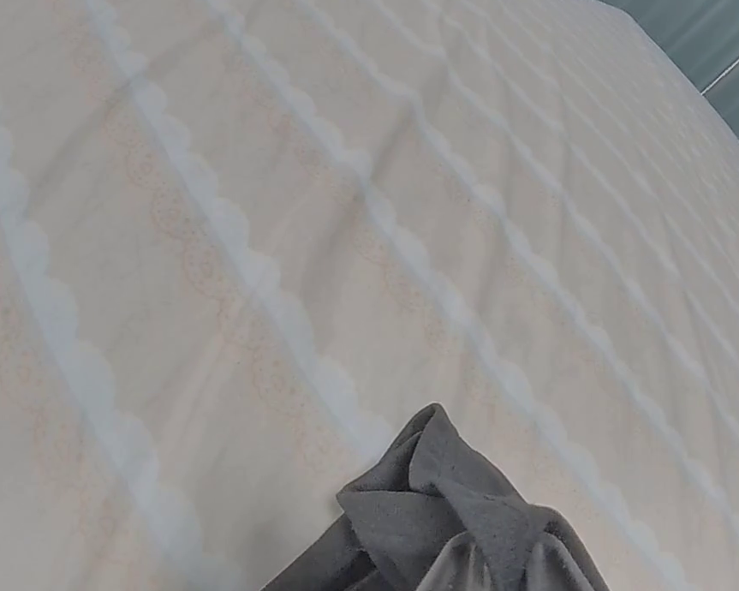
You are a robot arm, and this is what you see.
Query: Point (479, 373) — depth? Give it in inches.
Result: 8.1 inches
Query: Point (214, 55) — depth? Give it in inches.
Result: 9.7 inches
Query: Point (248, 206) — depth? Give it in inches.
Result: 8.1 inches
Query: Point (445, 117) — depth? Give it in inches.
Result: 11.9 inches
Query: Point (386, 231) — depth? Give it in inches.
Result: 9.0 inches
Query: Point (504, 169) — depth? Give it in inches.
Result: 11.7 inches
